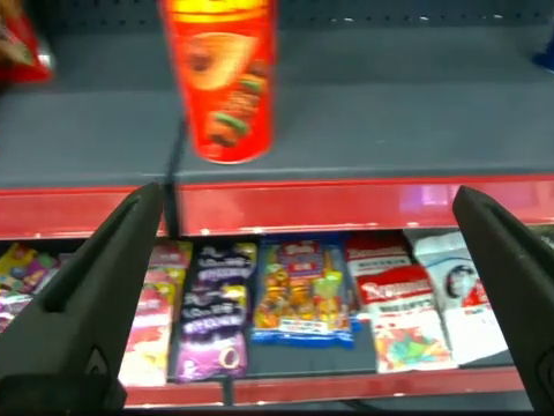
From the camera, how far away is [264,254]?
68.3 centimetres

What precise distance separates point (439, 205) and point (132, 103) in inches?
11.30

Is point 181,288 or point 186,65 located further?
point 181,288

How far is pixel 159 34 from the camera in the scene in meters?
0.477

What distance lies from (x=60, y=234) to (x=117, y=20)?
1.036ft

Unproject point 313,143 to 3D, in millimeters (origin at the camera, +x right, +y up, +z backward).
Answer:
(29, 52, -310)

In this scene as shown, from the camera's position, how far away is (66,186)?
28.6cm

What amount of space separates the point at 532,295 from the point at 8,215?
33.3cm

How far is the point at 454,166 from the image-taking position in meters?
0.289

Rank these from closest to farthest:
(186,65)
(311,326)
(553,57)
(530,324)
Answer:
(530,324) < (186,65) < (553,57) < (311,326)

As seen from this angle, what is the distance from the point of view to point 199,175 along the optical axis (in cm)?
28.4

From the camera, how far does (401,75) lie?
0.396 meters

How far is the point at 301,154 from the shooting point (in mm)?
301

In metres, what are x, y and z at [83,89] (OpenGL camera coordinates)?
(-0.193, 0.118, -0.379)

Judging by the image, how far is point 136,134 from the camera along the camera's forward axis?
32.3 centimetres

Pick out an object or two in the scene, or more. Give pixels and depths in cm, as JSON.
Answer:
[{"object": "red can", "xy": [219, 81], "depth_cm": 24.6}]

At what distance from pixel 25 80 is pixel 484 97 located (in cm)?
45.9

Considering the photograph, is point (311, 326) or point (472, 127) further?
point (311, 326)
